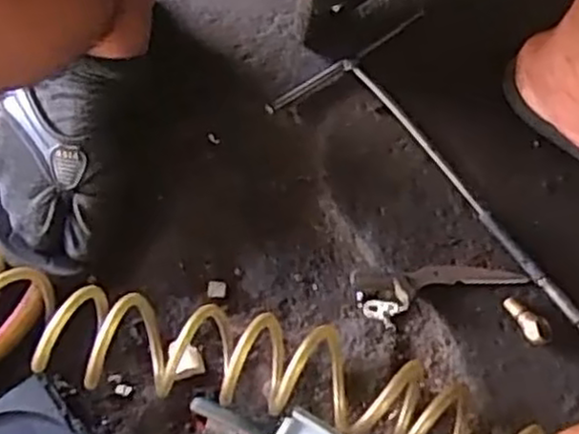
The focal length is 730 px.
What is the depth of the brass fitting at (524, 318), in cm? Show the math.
Opposite edges: (510, 297), (544, 345)
Real span ≈ 4.5 cm
Span in the image = √((544 − 510)² + (345 − 297)²) = 59 px
Depth = focal length × real span ÷ span in the image = 730 × 4.5 ÷ 59 = 55.7 cm
